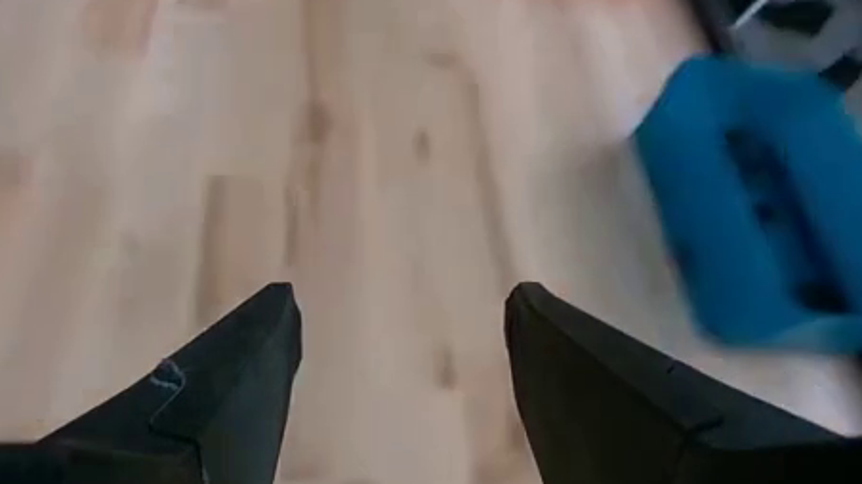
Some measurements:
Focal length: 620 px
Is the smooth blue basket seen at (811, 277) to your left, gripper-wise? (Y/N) N
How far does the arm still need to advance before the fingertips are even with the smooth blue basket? roughly 10.7 inches
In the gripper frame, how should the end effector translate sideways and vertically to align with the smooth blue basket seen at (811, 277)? right: 11.5 inches, then down: 5.2 inches
